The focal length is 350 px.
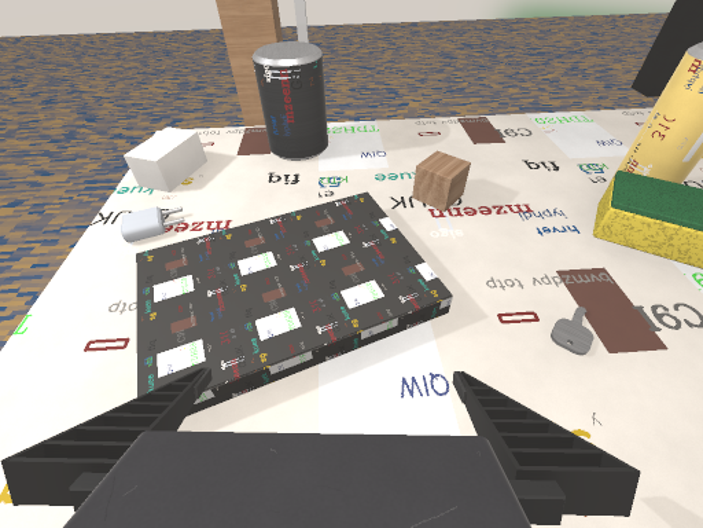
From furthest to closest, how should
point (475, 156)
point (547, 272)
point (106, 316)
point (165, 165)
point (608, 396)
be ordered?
point (475, 156) → point (165, 165) → point (547, 272) → point (106, 316) → point (608, 396)

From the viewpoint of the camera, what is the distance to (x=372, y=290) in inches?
10.09

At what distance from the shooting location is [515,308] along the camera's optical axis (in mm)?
268

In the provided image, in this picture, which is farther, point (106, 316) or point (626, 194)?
point (626, 194)

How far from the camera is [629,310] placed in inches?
10.46

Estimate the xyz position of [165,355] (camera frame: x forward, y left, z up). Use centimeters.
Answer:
(22.2, 11.7, -5.8)

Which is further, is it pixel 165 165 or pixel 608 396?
pixel 165 165

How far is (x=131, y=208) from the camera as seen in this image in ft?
1.20

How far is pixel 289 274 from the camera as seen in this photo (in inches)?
10.60

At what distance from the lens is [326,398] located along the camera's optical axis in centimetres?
22.2

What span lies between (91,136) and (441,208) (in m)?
2.52

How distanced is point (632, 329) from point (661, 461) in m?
0.09

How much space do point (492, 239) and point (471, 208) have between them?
4.8 centimetres

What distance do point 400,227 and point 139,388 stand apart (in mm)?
240

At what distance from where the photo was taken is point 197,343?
228 mm

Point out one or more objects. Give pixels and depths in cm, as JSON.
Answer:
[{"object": "charger", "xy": [146, 223], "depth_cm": 32.4}, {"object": "book", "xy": [278, 297], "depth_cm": 25.3}, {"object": "sponge", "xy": [652, 217], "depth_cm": 28.7}, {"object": "can", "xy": [293, 98], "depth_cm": 37.2}, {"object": "block", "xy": [440, 180], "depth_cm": 33.4}, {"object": "key", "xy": [573, 333], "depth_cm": 24.9}]

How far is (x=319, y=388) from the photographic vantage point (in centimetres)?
22.7

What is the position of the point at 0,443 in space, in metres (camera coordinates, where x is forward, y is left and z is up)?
(0.207, 0.206, -0.105)
